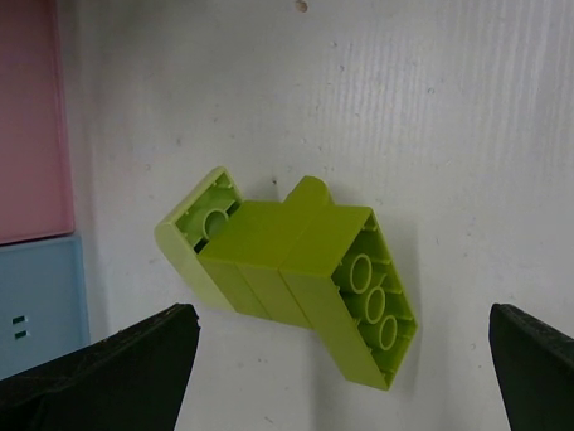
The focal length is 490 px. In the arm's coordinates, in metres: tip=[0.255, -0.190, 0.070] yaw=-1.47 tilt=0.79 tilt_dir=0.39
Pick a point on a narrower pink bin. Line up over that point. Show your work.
Narrower pink bin: pixel (11, 188)
Spot straight below the gripper: (345, 310)
Gap right in the picture ≈ -0.152 m
Gap up in the picture ≈ 0.039 m
Picture right, in the arm's axes = (cos(yaw), sin(yaw)) = (cos(-1.47), sin(-1.47)) = (0.101, -0.995)
Picture up, in the arm's axes = (-sin(yaw), cos(yaw)) = (0.995, 0.101)
Move = gap right × picture right + gap up × picture up = -0.152 × (0.101, -0.995) + 0.039 × (0.995, 0.101) = (0.023, 0.155) m
Goal = tip + move = (0.255, -0.190) + (0.023, 0.155) = (0.278, -0.035) m
Distance to move = √(0.023² + 0.155²) = 0.157 m
Lined up before moving (within 0.02 m)? 0.157 ≥ 0.02, so no
